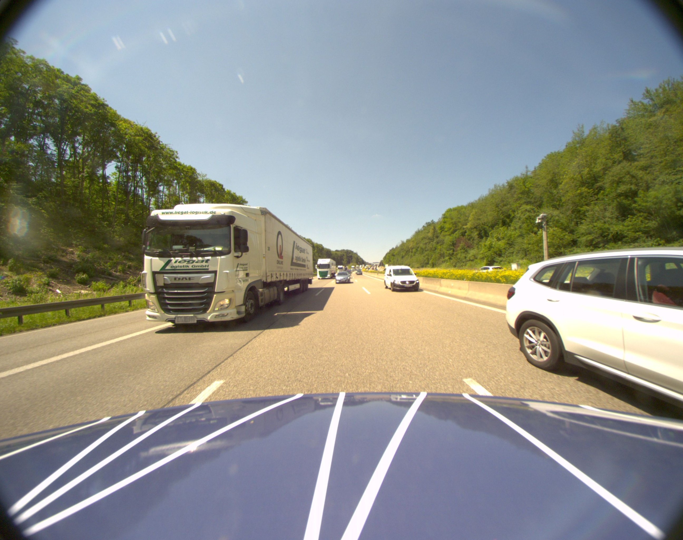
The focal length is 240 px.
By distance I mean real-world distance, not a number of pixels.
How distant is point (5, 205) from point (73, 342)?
30.0 meters

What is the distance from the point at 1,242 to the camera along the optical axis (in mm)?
20071

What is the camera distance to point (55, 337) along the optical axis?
6960 millimetres

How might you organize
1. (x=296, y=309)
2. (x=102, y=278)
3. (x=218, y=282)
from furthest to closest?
(x=102, y=278) → (x=296, y=309) → (x=218, y=282)

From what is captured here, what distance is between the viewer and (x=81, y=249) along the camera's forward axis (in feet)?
81.1

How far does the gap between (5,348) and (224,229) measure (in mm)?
6086

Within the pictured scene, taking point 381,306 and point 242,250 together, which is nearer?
point 242,250

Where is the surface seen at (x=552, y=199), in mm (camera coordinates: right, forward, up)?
(47235, 54000, 16521)

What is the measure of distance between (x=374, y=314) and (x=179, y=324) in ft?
19.7

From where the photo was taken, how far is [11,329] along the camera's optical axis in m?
7.49

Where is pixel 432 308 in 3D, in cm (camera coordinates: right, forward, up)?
(365, 979, -144)

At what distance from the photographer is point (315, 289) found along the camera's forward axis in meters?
22.1

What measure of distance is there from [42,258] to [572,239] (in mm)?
63973

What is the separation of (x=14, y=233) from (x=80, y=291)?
1208 cm

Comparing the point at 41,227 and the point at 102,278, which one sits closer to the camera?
the point at 102,278

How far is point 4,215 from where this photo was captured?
20.3 meters

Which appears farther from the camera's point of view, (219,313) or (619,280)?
(219,313)

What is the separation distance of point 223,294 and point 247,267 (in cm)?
131

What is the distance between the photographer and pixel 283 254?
11.8 meters

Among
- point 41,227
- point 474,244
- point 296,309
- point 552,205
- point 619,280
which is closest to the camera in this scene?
point 619,280

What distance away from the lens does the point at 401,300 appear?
12.4 meters

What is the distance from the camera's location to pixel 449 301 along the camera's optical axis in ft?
37.8

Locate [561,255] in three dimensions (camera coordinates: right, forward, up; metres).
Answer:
(33.38, 36.69, 2.64)
